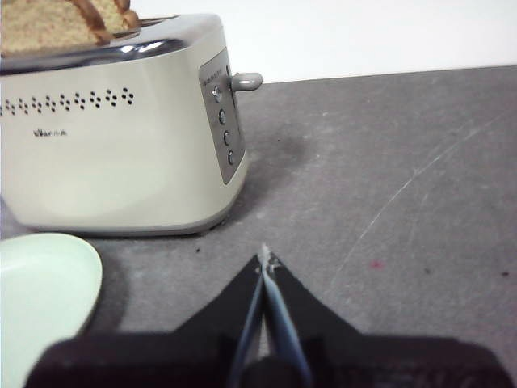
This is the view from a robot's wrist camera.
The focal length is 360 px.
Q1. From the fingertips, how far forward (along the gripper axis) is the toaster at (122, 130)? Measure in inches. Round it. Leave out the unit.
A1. 7

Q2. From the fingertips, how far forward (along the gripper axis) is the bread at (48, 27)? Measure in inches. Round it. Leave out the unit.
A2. 8

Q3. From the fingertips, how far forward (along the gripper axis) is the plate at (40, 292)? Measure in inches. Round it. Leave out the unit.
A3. 6

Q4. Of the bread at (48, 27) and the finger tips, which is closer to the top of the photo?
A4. The bread at (48, 27).

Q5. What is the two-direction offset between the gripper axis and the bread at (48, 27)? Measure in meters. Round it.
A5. 0.17 left / 0.09 up

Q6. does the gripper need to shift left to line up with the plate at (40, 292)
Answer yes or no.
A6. Yes.

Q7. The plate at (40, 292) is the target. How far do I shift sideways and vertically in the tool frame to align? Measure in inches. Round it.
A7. 8 left / 5 down

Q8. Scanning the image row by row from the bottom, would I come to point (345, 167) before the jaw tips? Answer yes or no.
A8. No.

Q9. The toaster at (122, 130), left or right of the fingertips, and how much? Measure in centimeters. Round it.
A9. 11 left

